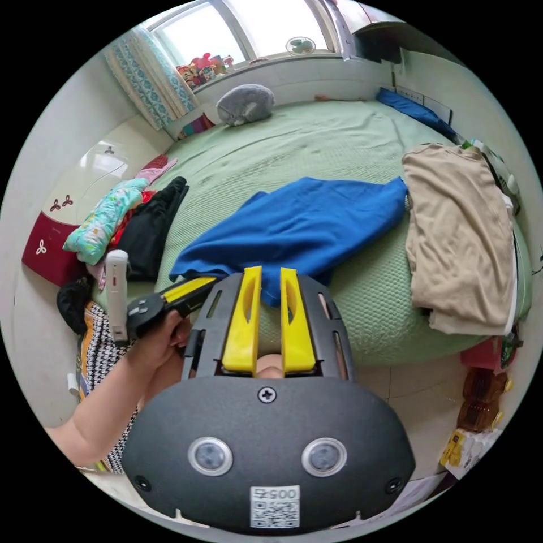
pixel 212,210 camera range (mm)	404
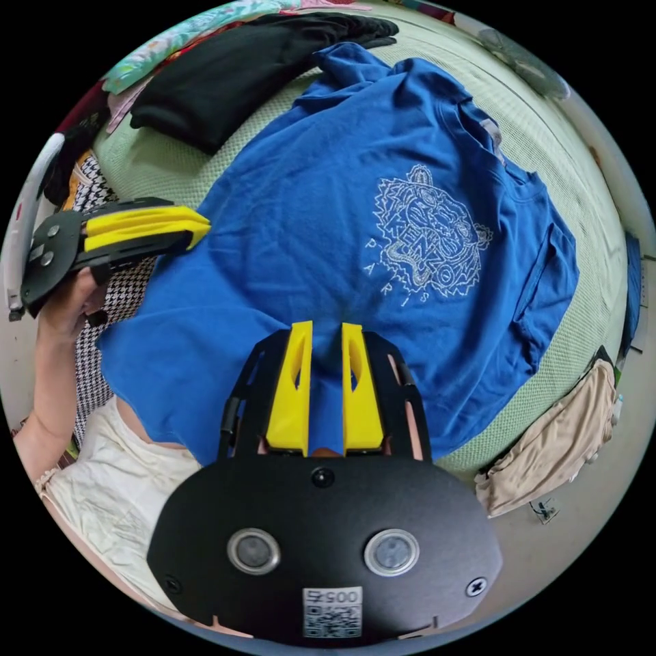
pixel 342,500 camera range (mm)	39
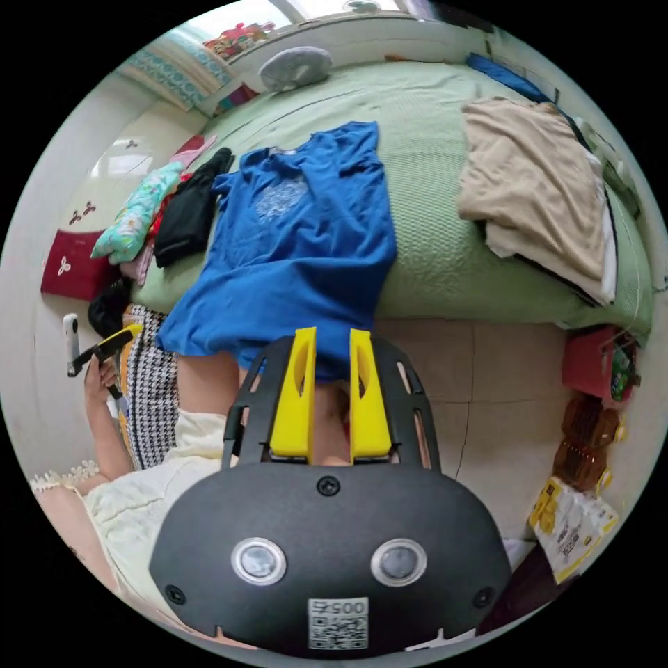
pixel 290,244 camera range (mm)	315
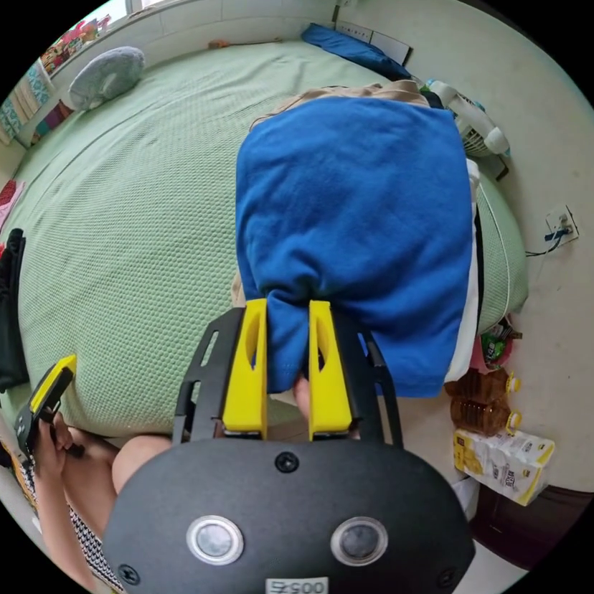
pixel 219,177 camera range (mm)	253
